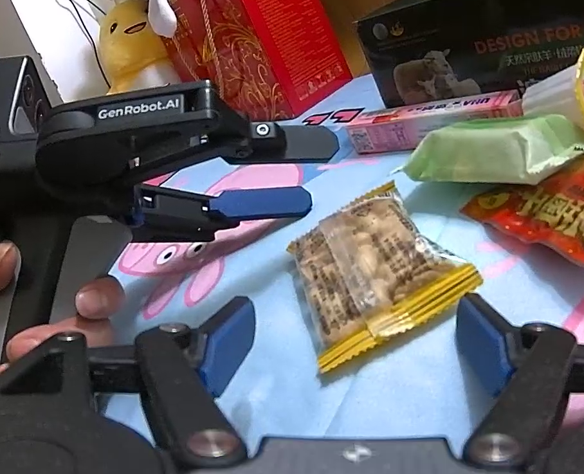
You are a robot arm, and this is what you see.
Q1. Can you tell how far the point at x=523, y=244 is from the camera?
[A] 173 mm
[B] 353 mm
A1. A

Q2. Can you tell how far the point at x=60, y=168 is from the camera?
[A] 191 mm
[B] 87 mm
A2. A

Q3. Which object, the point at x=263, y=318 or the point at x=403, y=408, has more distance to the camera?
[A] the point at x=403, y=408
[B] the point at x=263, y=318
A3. B

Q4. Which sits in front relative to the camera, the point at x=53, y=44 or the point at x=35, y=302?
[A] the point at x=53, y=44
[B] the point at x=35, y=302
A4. B

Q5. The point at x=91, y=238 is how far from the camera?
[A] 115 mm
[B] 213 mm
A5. B

